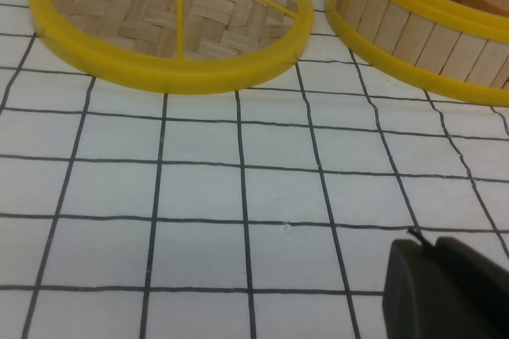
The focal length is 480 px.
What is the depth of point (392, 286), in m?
0.11
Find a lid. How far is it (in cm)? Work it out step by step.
Pixel: (172, 13)
Edge pixels: (33, 24), (312, 24)
Size in pixels = 312 - 33 = 279 px
Actual size ≈ 20.2 cm
Depth = focal length × actual size / size in pixels = 480 × 20.2 / 279 = 34.8 cm
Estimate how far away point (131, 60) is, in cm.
31.1
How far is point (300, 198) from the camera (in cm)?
27.5
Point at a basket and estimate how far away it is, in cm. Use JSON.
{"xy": [449, 35], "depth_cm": 33.4}
